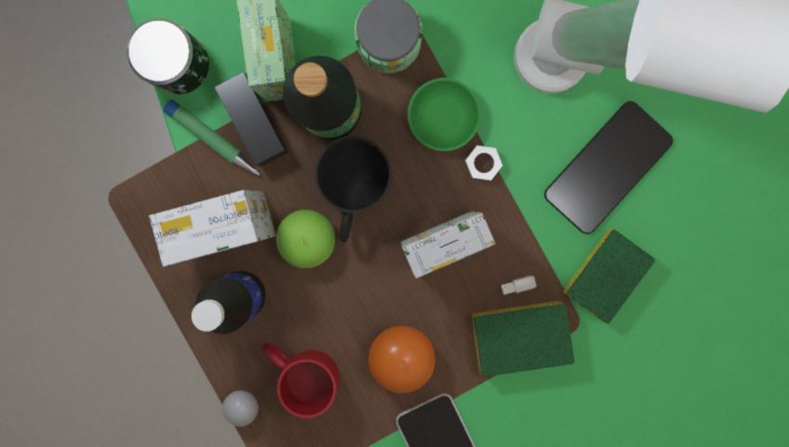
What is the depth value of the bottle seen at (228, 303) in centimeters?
107 centimeters
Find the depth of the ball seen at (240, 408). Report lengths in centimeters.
121 centimeters
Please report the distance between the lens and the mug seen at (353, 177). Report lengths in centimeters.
125 centimeters
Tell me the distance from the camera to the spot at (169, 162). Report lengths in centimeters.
125 centimeters
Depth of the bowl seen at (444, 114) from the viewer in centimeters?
124 centimeters
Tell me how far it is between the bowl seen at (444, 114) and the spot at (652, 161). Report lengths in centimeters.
26 centimeters
